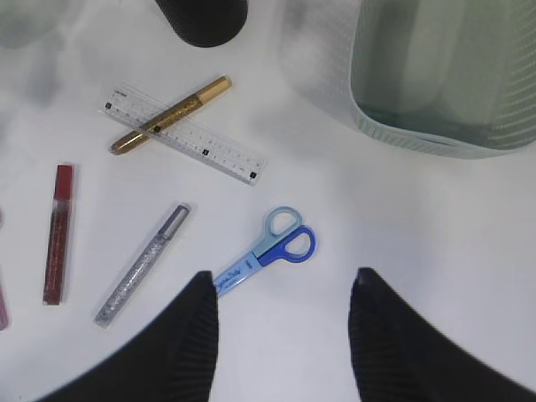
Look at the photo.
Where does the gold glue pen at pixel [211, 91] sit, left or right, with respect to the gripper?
left
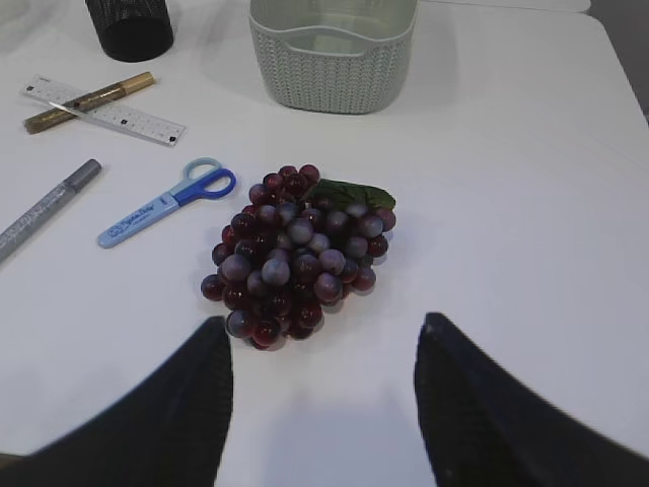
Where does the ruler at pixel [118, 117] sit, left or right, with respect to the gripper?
left
